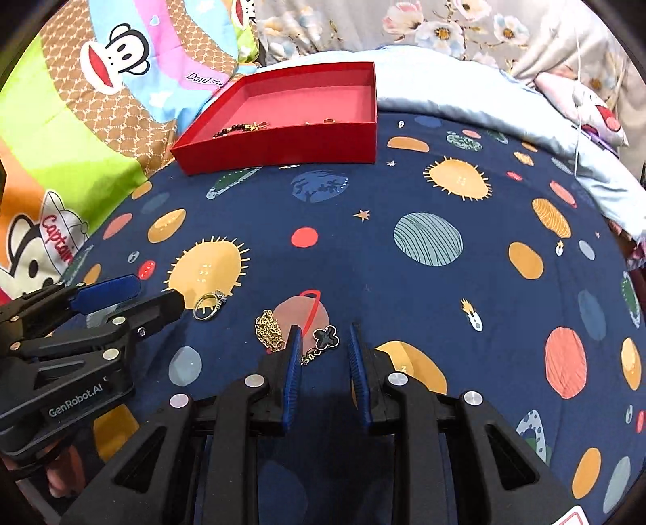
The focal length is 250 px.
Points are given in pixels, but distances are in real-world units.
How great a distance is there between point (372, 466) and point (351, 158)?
9.62 inches

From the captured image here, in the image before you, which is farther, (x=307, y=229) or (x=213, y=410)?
(x=307, y=229)

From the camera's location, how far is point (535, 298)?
12.2 cm

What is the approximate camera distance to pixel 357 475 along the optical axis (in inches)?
3.28

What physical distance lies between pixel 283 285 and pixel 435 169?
18.5 centimetres

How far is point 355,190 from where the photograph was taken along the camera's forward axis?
202 millimetres

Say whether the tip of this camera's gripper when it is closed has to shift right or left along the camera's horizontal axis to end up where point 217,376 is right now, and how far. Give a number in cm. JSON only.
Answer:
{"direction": "left", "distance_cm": 5.9}

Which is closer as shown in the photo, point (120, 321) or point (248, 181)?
point (120, 321)

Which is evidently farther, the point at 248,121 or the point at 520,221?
the point at 248,121

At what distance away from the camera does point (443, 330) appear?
122mm

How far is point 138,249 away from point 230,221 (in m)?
0.10

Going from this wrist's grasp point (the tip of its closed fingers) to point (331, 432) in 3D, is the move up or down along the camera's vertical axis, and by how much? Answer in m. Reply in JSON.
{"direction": "down", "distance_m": 0.037}

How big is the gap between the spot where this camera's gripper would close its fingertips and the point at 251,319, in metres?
0.04

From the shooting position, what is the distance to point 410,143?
25.6 cm

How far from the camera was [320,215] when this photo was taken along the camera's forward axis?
0.19m

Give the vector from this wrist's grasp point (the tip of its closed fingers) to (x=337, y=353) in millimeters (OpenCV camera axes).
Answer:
(6, 5, -7)

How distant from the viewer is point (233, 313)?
142 millimetres

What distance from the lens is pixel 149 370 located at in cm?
12.0

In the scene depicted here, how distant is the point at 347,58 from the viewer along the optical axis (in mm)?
699

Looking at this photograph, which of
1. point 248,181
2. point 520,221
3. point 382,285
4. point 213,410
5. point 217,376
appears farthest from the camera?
point 248,181

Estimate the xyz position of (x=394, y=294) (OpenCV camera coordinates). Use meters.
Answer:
(0.040, 0.013, 0.139)

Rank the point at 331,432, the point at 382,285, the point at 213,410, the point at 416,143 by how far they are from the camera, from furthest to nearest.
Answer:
the point at 416,143 > the point at 382,285 > the point at 331,432 > the point at 213,410

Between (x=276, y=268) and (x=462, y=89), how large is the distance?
590 millimetres

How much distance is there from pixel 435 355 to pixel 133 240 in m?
0.28

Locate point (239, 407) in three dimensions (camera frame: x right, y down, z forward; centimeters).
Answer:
(-2.5, 4.1, 6.4)

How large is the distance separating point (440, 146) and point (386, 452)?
0.30 meters

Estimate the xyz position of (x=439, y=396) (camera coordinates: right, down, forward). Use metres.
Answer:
(0.039, 0.042, 0.071)
